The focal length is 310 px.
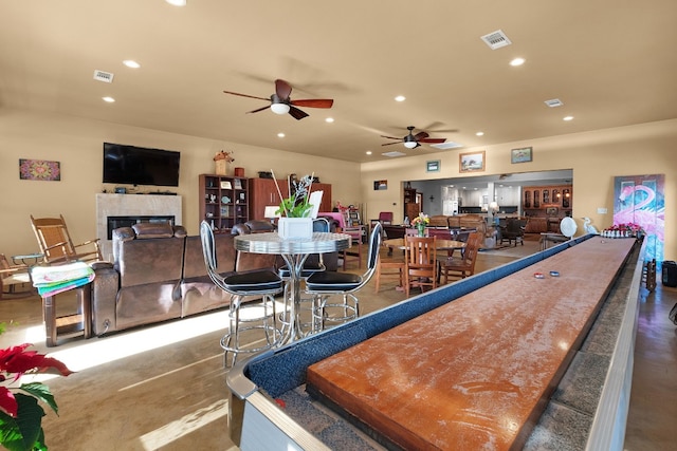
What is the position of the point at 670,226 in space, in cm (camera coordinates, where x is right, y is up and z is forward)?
(621, -2, 579)

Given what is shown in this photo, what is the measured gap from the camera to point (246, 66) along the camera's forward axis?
365 centimetres

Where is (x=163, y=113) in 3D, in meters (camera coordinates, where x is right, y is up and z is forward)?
(-3.06, 1.96, 5.41)

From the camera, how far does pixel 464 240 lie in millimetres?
7270

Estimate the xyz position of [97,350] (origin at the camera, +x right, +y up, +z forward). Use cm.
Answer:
(-199, -103, 256)

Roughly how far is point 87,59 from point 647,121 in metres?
9.05

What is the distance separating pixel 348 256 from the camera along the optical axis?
6961mm

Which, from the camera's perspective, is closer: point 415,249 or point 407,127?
point 415,249

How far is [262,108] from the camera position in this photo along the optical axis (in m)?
4.62

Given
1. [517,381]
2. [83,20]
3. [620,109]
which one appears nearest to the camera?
[517,381]

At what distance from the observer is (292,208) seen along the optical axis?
7.64 feet

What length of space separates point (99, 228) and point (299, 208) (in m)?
5.49

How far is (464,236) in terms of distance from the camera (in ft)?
23.4

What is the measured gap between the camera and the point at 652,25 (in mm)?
2830

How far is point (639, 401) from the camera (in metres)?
1.89

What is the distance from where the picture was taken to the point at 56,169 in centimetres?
546

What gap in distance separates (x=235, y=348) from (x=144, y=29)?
303cm

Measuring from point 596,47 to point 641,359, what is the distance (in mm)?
3005

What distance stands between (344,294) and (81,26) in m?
3.43

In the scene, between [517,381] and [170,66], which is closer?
[517,381]

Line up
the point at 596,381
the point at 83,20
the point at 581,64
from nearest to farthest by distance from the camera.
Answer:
the point at 596,381
the point at 83,20
the point at 581,64

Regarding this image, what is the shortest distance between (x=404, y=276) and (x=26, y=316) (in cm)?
441

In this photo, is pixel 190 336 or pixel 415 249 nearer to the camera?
pixel 190 336
